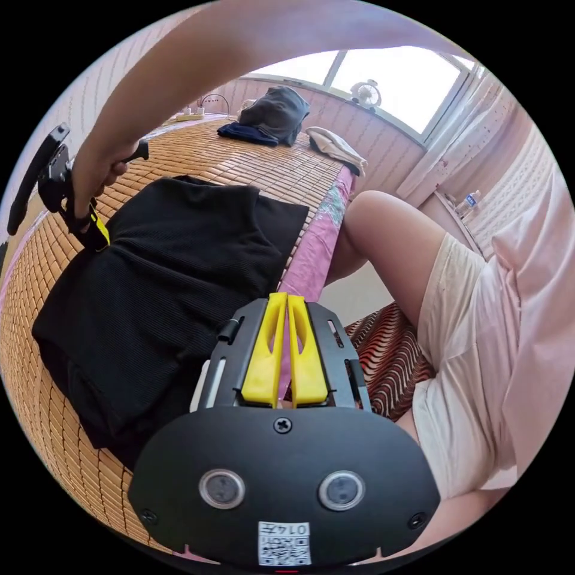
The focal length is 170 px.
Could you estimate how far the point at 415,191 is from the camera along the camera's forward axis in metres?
1.088

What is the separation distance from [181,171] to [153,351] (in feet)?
1.422

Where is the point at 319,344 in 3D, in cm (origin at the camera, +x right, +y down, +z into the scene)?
(1.5, 2.6, 8.1)

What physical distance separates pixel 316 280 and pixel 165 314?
0.236 m

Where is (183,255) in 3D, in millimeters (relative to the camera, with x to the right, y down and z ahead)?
(-146, -51, 200)

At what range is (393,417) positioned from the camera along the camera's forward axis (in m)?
0.200

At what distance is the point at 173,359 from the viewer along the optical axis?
0.153 meters

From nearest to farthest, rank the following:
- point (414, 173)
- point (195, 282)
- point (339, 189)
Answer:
point (195, 282), point (339, 189), point (414, 173)

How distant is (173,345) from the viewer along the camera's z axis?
0.521 feet

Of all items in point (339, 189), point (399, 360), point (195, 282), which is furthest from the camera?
point (339, 189)

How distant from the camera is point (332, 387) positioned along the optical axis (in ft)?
0.206

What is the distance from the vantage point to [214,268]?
0.205 meters

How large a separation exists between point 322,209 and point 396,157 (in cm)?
152.1

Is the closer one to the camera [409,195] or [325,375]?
[325,375]

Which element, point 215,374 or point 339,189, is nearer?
point 215,374

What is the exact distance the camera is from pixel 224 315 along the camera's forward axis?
0.195 metres

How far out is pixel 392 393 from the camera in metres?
0.216

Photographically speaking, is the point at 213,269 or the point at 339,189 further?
the point at 339,189

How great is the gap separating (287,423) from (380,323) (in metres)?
0.439

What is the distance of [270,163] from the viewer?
428mm

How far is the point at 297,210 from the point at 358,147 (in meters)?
1.523

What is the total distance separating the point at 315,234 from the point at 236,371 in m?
0.306

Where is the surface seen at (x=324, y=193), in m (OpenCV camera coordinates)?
(0.094, -0.275, 0.414)
